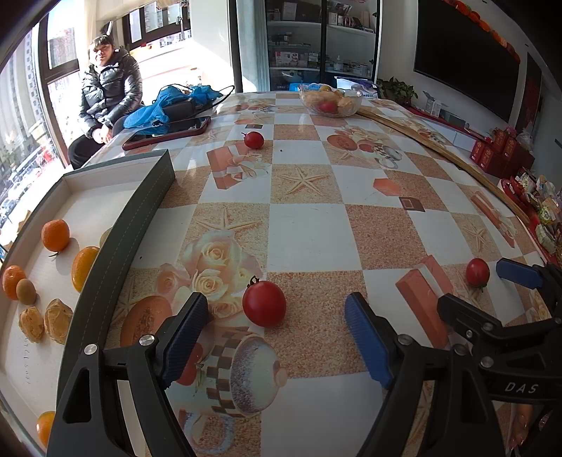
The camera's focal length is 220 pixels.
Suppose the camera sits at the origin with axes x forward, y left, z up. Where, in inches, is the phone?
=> (11.6, 7.0, 7.0)
